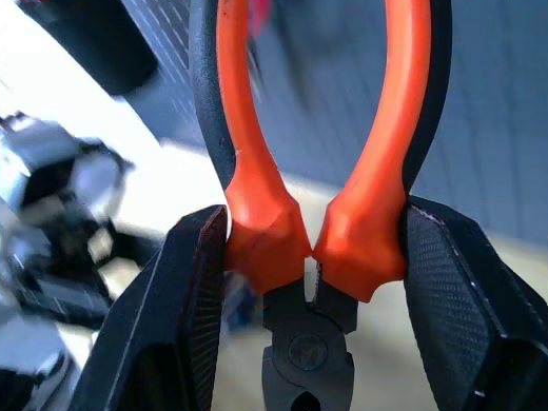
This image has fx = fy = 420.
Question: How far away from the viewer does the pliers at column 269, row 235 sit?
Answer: about 3.5 inches

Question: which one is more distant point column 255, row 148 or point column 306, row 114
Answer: point column 306, row 114

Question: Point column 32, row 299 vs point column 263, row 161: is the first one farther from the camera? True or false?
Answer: true

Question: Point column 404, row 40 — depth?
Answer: about 3.3 inches

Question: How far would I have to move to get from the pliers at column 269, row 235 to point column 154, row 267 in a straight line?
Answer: about 1.0 inches

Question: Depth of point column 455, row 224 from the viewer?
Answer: about 3.0 inches

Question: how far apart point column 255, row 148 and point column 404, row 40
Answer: about 1.5 inches

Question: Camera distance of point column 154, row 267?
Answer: about 2.8 inches

